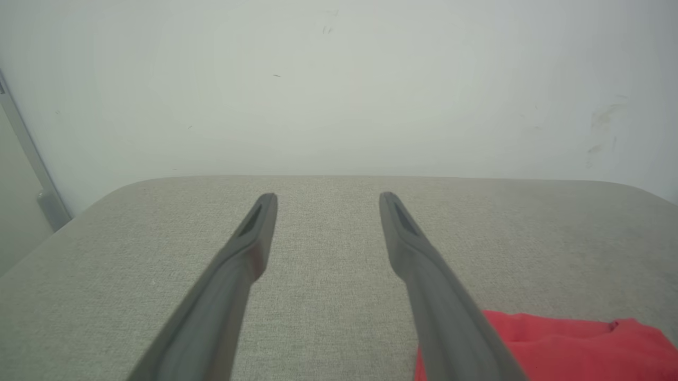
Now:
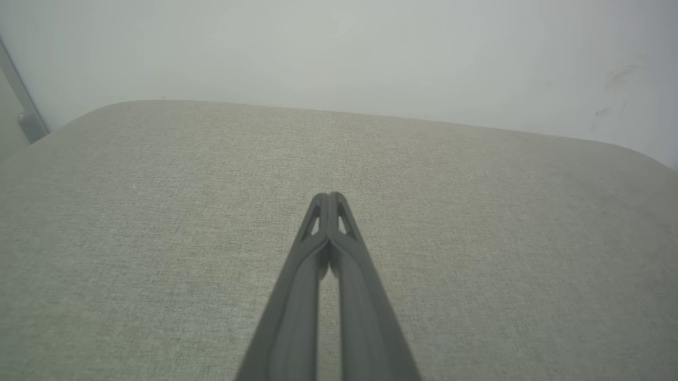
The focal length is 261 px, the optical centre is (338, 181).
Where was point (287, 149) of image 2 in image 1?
[294, 227]
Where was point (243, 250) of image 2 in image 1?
[259, 347]
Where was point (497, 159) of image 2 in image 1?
[494, 219]
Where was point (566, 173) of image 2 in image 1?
[564, 228]
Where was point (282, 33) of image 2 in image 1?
[284, 108]
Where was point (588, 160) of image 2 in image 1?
[584, 209]
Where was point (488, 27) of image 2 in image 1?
[471, 88]
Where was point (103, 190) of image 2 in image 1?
[124, 288]
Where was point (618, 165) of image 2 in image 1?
[615, 211]
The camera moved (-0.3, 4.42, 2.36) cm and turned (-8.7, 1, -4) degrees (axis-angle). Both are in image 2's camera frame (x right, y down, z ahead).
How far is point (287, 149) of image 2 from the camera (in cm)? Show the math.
Same point in image 1: (294, 227)
Lens distortion: small
Without the rotation = (294, 227) rotated by (8.7, -1, 4) degrees = (288, 184)
Parallax in y = 184 - 149 = 35 px
Pixels from centre = 184 - 181 = 3 px
Depth = (focal length · move down - pixels from centre · move ahead) / parallax = (261 · 4.42 - 3 · 2.36) / 35 = (1153.62 - 7.08) / 35 = 1146.54 / 35 = 32.8 cm
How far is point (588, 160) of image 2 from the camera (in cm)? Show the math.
Same point in image 1: (584, 209)
Lens distortion: too large to triangulate
Estimated depth ≈ 40.1 cm
